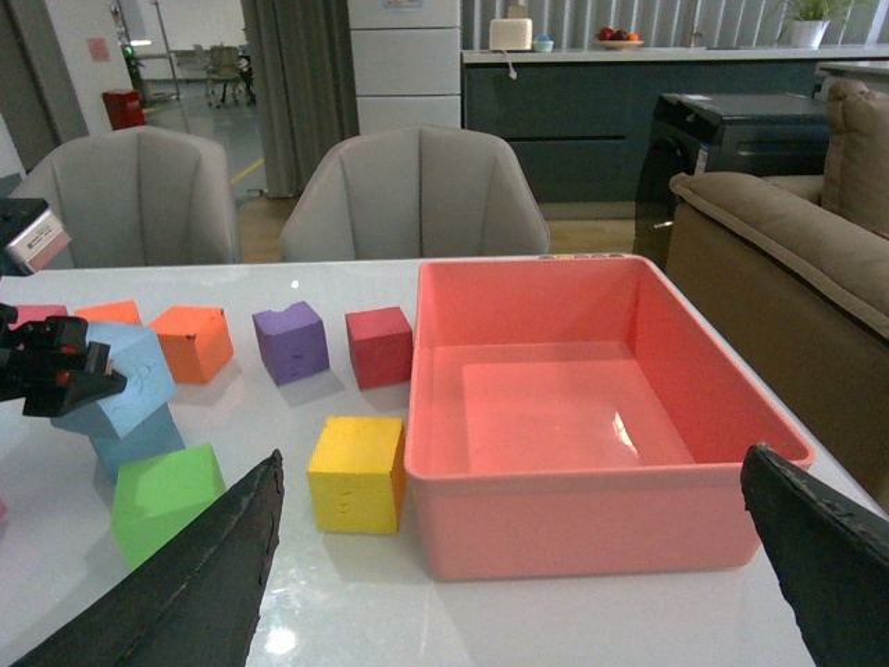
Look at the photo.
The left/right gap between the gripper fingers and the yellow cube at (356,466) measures 7.1 cm left.
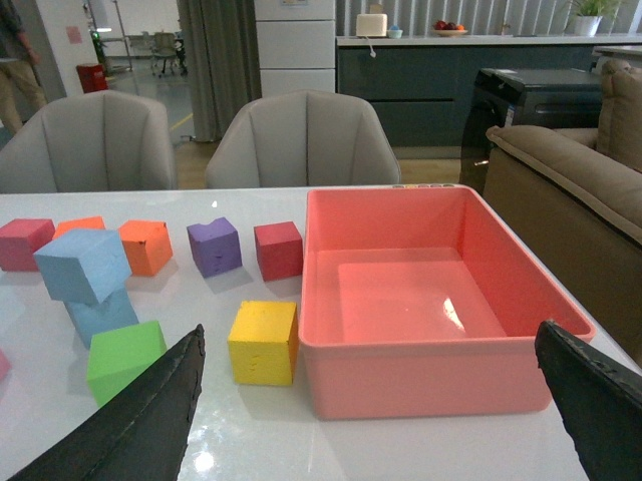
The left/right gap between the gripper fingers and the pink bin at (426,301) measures 12.9 cm right.
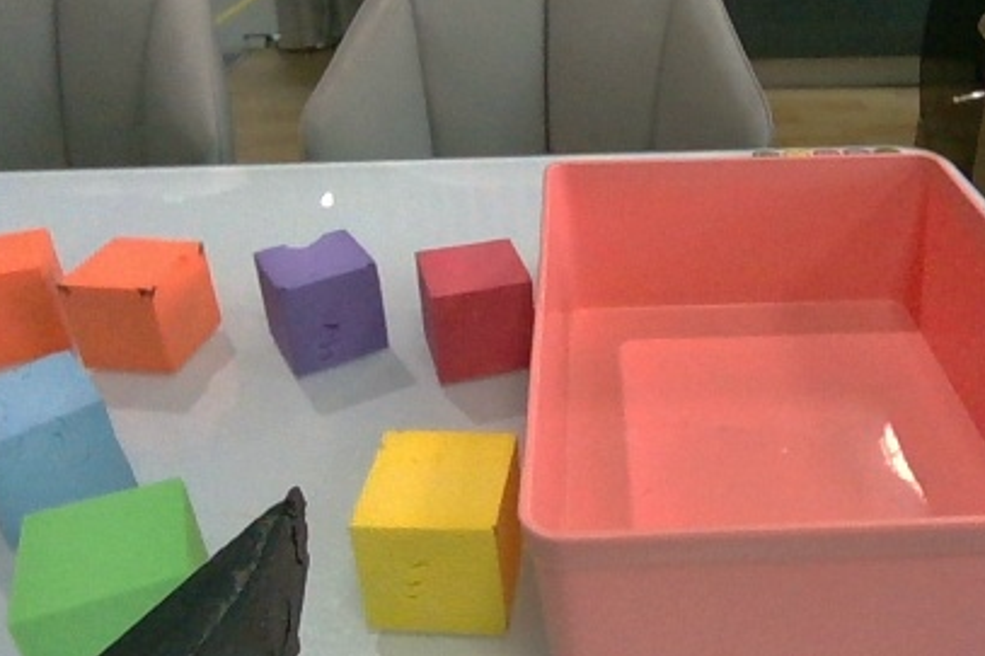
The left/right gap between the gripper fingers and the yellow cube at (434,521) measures 7.0 cm left.
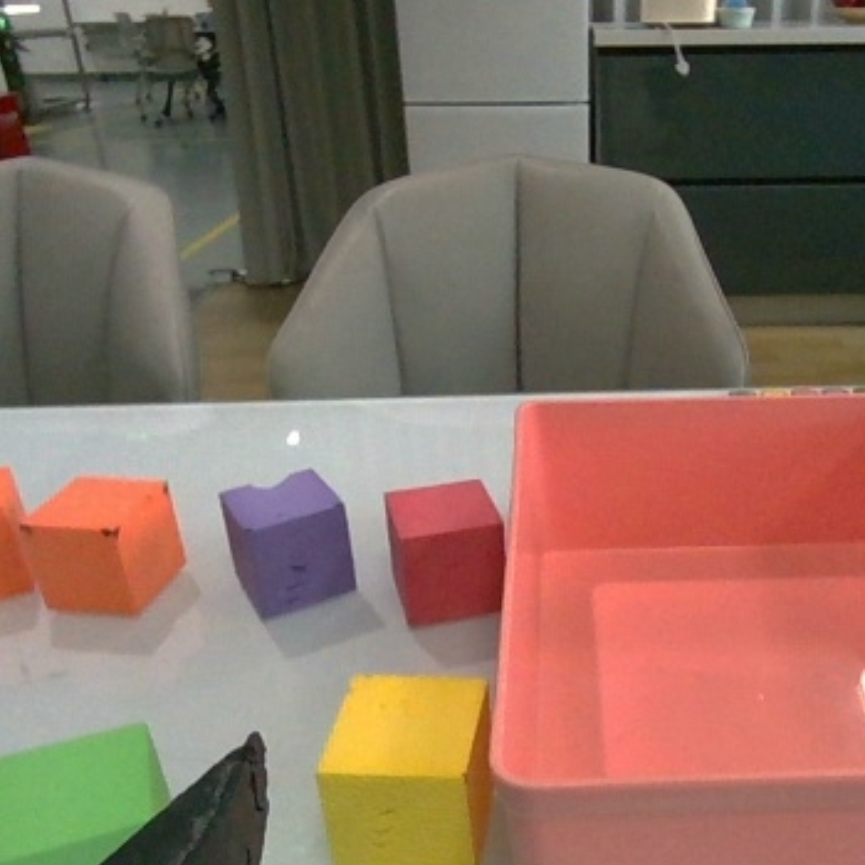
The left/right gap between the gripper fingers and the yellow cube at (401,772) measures 6.8 cm left.
